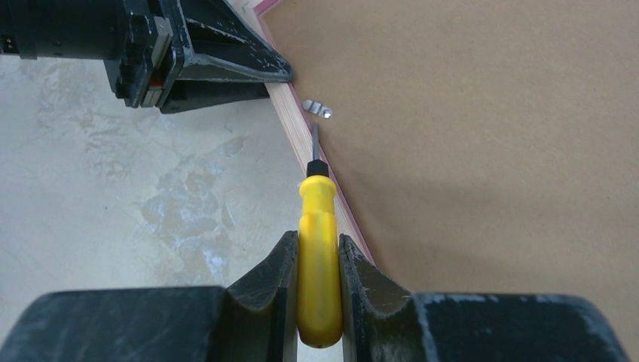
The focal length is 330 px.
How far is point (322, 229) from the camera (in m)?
0.13
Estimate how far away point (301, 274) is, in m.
0.12
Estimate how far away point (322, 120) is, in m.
0.23
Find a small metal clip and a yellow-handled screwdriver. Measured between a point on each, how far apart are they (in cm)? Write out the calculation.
Small metal clip: at (311, 105), depth ≈ 22.7 cm
Yellow-handled screwdriver: at (318, 273), depth ≈ 11.5 cm
Gap in the image plane ≈ 8.6 cm
Depth gap = 22.7 − 11.5 = 11.2 cm
Straight-line distance = √(gap in the image plane² + depth gap²) = √(8.6² + 11.2²) = 14.1 cm
